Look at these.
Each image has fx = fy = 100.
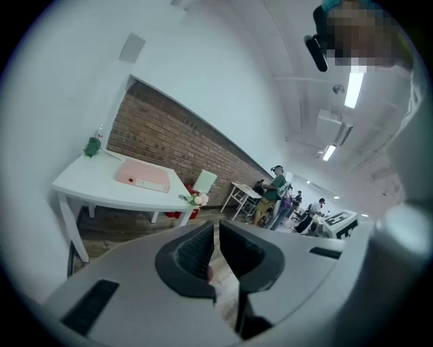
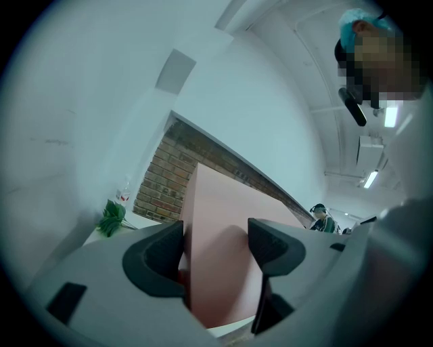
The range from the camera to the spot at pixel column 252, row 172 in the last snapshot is 43.0 inches.
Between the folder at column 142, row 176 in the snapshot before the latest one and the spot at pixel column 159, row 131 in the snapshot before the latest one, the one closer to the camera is the folder at column 142, row 176 in the snapshot before the latest one.
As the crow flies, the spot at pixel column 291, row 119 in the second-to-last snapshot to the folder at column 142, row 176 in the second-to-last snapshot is 144.3 inches.
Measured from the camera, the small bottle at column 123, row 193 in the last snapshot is 15.1 inches away.
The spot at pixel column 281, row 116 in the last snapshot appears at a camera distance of 39.4 inches.
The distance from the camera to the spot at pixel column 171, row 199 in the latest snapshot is 30.7 inches.
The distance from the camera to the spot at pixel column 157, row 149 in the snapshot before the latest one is 43.0 inches.
